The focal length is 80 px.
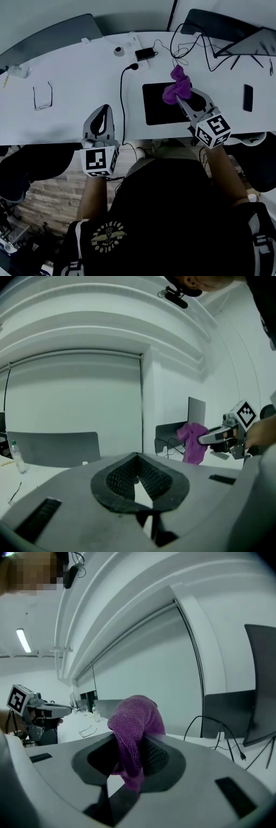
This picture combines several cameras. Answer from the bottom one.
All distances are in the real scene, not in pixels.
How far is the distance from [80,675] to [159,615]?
2.487m

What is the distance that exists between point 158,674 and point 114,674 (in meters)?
0.657

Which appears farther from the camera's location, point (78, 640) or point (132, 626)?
point (78, 640)

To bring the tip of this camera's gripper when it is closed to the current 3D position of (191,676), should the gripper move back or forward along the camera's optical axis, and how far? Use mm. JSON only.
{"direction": "forward", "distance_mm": 476}

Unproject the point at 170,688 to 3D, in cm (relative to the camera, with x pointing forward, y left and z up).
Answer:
(70.0, -28.7, 1.2)

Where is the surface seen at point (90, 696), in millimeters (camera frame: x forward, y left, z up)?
(2045, 1310, -191)

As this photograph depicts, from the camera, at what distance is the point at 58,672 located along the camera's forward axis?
184.3 centimetres

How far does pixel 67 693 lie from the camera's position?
2.702 m

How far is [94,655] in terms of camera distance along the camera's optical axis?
129.0 cm

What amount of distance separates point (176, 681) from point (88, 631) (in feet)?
4.215

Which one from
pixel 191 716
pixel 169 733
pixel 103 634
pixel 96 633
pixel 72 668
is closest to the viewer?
pixel 191 716

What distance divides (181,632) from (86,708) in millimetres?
1759

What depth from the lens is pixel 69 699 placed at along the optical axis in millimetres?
2731

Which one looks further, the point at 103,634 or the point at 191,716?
the point at 103,634

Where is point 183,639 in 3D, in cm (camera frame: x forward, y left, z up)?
(56.1, -37.6, 40.4)

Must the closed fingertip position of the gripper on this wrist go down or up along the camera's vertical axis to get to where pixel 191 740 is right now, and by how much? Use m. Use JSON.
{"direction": "down", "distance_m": 0.233}

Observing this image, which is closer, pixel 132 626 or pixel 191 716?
pixel 191 716

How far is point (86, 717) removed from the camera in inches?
41.50

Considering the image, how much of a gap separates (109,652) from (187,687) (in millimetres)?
1145

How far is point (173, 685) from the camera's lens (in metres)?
0.682

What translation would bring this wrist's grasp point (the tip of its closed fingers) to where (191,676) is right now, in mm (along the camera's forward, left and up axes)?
(474, -441, 154)

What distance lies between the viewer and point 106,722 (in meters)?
0.833

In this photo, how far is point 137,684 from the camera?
91.1 cm

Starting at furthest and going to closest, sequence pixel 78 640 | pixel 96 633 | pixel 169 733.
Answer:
pixel 78 640, pixel 96 633, pixel 169 733

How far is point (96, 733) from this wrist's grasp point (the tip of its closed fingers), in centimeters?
68.5

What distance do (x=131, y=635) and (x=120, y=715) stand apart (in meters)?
1.015

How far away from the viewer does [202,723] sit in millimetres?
558
